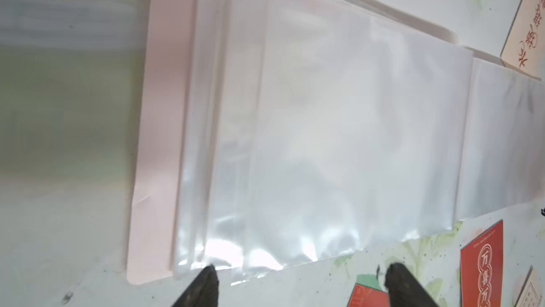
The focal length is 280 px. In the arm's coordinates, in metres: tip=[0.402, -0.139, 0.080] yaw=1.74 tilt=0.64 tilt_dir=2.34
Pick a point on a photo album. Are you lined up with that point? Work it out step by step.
Photo album: at (327, 120)
Spot straight below the gripper: (243, 210)
Offset right in the picture: about 0.052 m
Offset up in the picture: about 0.044 m
Picture right, in the arm's axes = (cos(yaw), sin(yaw)) = (cos(1.74), sin(1.74)) = (-0.168, 0.986)
Picture up, in the arm's axes = (-sin(yaw), cos(yaw)) = (-0.986, -0.168)
Move = offset right * picture right + offset up * picture up = 0.052 * (-0.168, 0.986) + 0.044 * (-0.986, -0.168) = (-0.052, 0.044) m
New position = tip + move = (0.402, -0.139) + (-0.052, 0.044) = (0.350, -0.095) m
Distance to move = sqrt((-0.052)^2 + 0.044^2) = 0.068 m
Lined up (within 0.02 m)? 0.068 >= 0.02, so no
